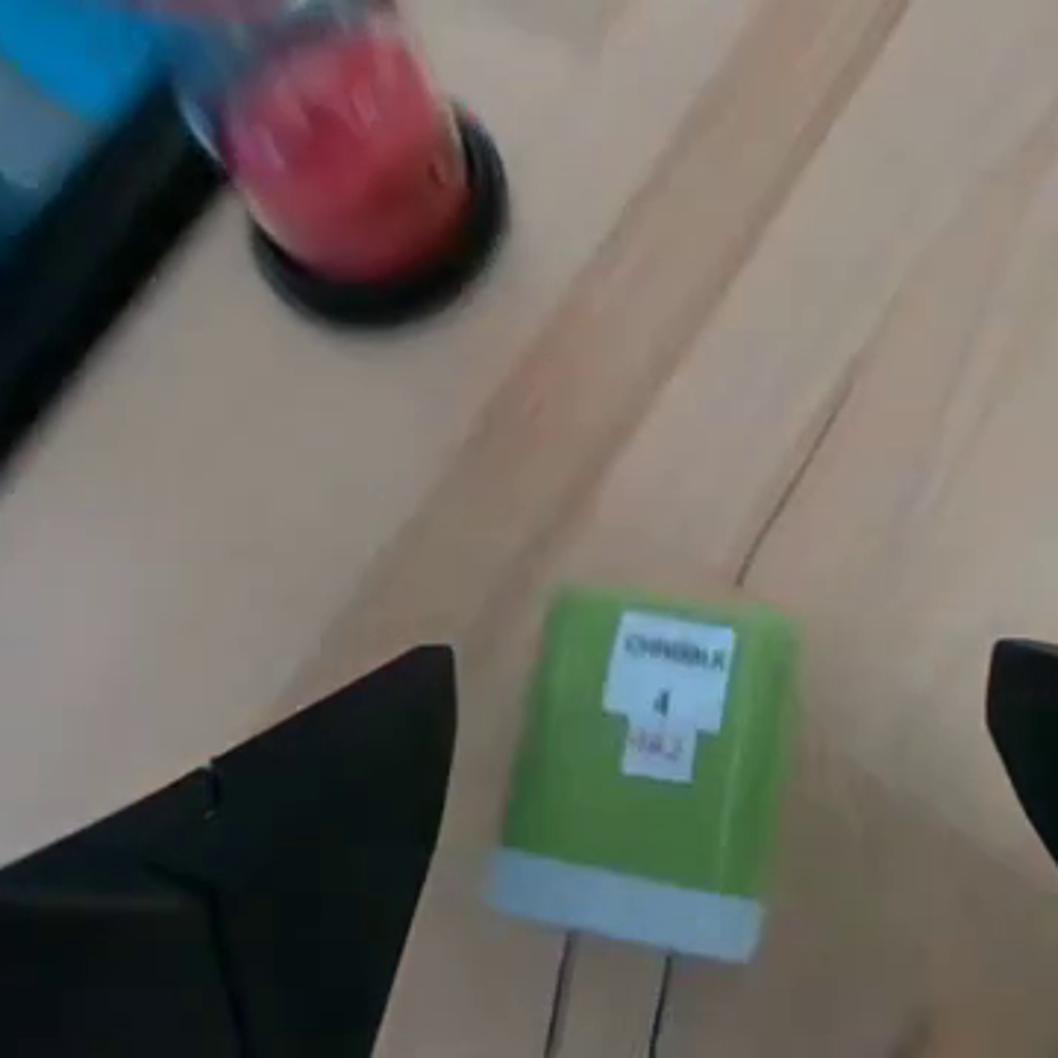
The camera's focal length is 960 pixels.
What's the minimum gripper opening that fits around the green charger block? -> 3.1 centimeters
